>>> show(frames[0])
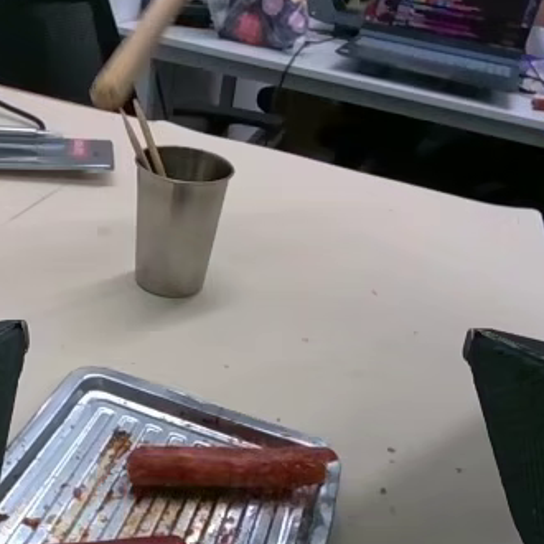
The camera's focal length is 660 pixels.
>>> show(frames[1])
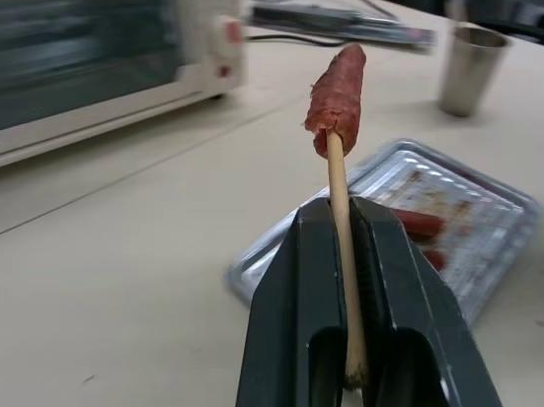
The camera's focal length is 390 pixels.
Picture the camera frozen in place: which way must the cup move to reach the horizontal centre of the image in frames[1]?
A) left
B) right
A) left
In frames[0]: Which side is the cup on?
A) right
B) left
B) left
